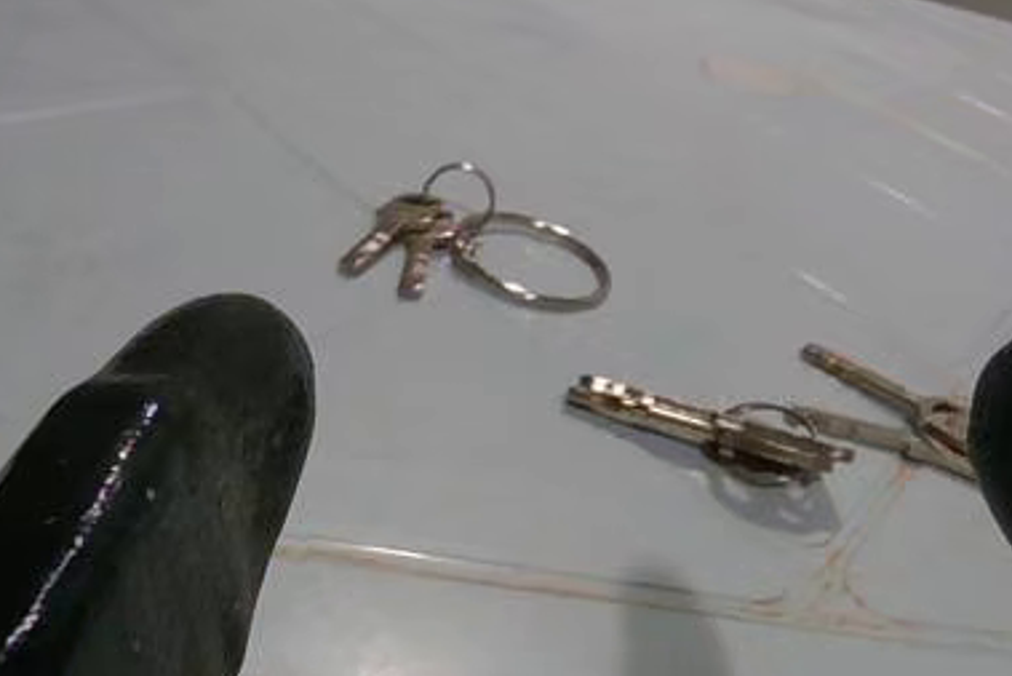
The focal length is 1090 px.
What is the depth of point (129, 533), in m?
0.065
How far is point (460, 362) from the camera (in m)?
0.230
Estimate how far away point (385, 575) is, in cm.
16.9
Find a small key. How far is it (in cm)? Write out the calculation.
Pixel: (743, 442)
Endpoints: (568, 388), (829, 467)
Span in pixels = √((829 − 568)² + (467 − 388)²) = 273 px
Actual span ≈ 5.6 cm
Distance = focal length × actual span ÷ span in pixels = 1090 × 5.6 ÷ 273 = 22.4 cm
